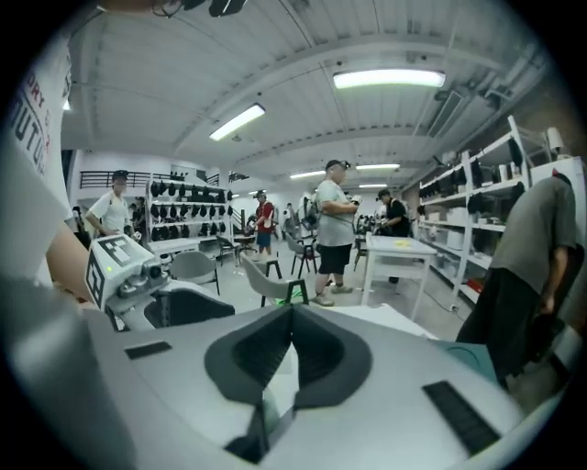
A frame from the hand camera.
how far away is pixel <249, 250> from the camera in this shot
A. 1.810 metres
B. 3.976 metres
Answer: B
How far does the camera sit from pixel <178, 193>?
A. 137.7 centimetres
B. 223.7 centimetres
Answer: B
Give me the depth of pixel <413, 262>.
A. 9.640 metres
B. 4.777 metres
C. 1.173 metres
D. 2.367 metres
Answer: C
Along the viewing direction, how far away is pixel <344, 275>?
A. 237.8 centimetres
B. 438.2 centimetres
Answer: A
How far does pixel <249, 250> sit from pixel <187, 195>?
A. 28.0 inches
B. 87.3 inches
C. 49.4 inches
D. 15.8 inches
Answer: B
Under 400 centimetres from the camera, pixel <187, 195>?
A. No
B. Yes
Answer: B
